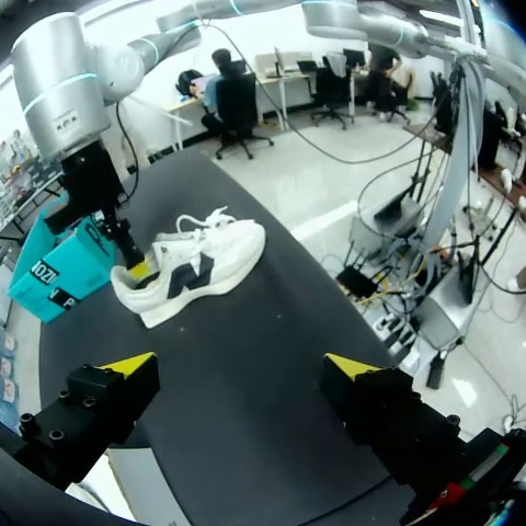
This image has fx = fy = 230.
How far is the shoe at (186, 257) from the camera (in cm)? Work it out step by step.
Physical span ≈ 13.0 cm
Edges: (168, 234), (215, 294)
Span in pixels = √((215 − 168)² + (294 − 234)²) = 76 px
Distance from the camera = focal length × physical span / span in pixels = 230 × 13.0 / 76 = 39.3 cm
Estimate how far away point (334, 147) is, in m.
2.206
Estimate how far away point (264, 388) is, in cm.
29.7
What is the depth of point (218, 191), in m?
0.622
